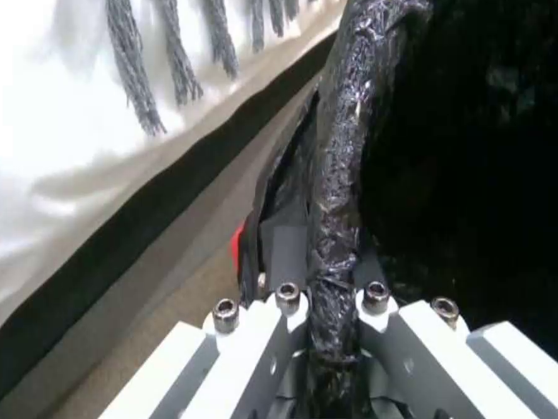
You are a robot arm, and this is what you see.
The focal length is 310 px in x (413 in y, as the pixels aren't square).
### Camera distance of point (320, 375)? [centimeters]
~9 centimeters

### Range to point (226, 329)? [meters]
~0.09 meters

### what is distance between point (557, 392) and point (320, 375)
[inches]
~2 inches

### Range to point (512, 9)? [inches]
~6 inches

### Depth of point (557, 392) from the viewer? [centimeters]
~6 centimeters

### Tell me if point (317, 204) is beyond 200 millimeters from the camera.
no

